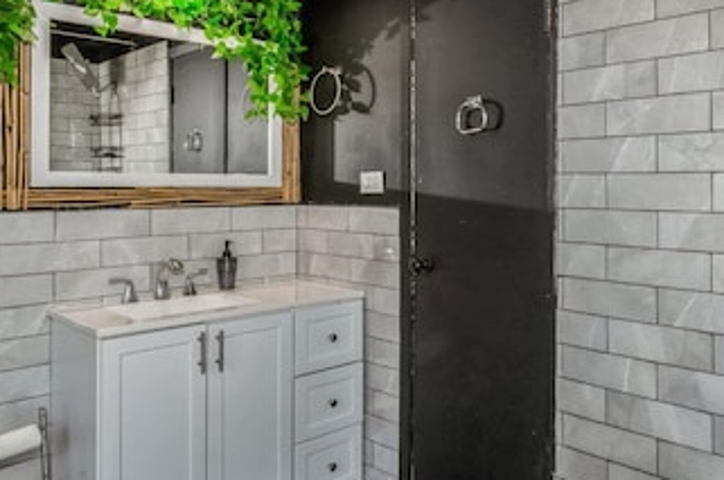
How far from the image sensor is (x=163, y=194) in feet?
10.1

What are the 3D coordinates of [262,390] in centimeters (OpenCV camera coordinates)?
(-36, 59, 278)

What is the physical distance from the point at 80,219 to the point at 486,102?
5.33 ft

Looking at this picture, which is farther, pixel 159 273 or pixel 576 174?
pixel 159 273

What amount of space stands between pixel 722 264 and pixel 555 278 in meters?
0.58

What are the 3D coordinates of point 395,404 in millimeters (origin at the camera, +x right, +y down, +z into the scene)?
(162, 699, 2897)

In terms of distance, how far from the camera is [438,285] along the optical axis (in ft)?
8.71

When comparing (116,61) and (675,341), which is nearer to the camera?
(675,341)

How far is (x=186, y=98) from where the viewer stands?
312 cm

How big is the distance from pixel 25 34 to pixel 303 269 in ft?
4.84

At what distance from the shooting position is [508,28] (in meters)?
2.33

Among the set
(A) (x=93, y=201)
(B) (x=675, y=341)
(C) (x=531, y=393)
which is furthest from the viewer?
(A) (x=93, y=201)

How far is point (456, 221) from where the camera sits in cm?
256

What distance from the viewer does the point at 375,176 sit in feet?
9.72

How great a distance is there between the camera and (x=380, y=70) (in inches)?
116

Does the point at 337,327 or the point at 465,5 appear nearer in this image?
the point at 465,5

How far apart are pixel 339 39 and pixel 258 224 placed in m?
0.95

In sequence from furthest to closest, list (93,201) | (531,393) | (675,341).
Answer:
(93,201)
(531,393)
(675,341)

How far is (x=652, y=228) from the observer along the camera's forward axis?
6.16 feet

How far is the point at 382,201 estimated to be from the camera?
116 inches

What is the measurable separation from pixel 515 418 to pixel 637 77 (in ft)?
4.09

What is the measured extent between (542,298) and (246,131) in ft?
5.56

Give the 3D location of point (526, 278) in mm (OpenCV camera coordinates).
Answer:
(584, 135, 2299)
